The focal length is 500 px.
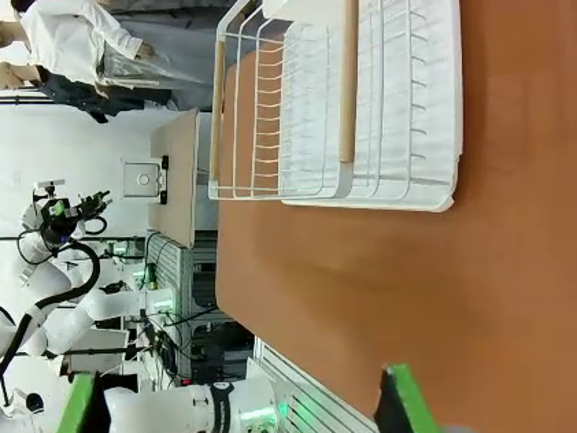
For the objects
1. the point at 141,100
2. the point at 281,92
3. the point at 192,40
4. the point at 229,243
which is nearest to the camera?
the point at 281,92

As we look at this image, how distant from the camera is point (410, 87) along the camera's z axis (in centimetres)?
53.8

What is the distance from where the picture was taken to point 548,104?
1.289 ft

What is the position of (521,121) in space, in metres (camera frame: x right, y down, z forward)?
(0.216, -0.091, 0.423)

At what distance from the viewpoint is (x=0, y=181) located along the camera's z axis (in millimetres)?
3004

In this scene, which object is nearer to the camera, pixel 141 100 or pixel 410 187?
pixel 410 187

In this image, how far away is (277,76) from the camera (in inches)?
36.70

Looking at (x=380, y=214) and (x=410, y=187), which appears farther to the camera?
(x=380, y=214)

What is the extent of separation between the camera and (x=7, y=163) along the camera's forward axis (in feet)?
9.870

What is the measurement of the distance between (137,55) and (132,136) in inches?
55.29

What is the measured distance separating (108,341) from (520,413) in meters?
2.595

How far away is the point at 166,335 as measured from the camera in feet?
7.170

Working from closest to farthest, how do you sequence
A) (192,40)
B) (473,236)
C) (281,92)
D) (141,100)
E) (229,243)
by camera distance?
1. (473,236)
2. (281,92)
3. (229,243)
4. (192,40)
5. (141,100)

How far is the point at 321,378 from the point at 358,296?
0.162 meters

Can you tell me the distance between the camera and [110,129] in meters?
3.248

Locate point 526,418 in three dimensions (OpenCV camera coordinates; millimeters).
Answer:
(220, 177, 389)

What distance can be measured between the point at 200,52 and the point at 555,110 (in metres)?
1.928

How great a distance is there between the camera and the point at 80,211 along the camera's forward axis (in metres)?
1.065

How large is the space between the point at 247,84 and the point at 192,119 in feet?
3.803

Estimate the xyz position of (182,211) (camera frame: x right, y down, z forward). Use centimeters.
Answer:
(-47.6, -2.5, 222.2)

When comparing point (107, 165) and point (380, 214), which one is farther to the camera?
point (107, 165)

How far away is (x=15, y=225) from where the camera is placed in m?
3.070

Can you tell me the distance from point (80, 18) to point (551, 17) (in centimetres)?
204.0
